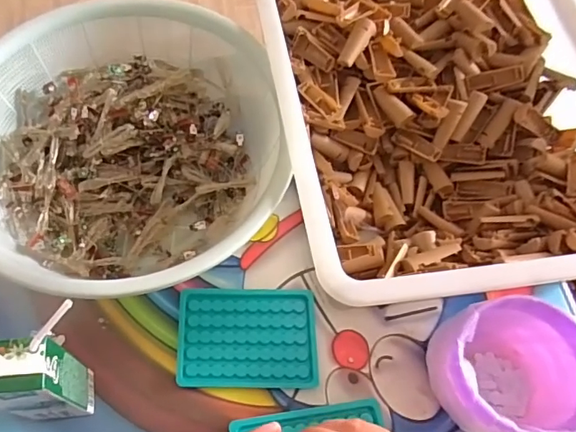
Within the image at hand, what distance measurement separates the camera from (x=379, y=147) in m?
0.543

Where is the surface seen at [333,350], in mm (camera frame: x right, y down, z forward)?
(41, 130, 466)

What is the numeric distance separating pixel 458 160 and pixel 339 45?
171 millimetres

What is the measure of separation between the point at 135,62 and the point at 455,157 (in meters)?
0.360

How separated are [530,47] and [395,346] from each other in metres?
0.343

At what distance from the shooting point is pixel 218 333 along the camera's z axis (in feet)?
1.482

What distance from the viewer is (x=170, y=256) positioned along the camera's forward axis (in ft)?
1.585

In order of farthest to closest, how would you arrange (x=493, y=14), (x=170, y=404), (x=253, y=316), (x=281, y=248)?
(x=493, y=14), (x=281, y=248), (x=253, y=316), (x=170, y=404)

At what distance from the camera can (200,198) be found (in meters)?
0.507

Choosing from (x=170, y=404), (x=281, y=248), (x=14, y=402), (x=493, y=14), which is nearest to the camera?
(x=14, y=402)

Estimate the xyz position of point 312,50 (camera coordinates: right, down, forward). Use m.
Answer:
(0.021, -0.171, 0.529)

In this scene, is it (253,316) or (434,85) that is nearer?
(253,316)

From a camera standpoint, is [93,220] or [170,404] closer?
[170,404]

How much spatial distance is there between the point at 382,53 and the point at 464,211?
18.2 centimetres

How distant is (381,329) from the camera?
0.482 meters

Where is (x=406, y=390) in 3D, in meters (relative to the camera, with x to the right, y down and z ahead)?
(0.106, 0.162, 0.456)

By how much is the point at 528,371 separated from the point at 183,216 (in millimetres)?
360

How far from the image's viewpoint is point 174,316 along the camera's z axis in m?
0.457

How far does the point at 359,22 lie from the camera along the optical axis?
0.525 meters

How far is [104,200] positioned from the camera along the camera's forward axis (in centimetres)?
47.9

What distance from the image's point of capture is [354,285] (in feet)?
1.213

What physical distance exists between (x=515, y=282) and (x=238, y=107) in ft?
1.036

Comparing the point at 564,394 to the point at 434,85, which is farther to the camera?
the point at 434,85
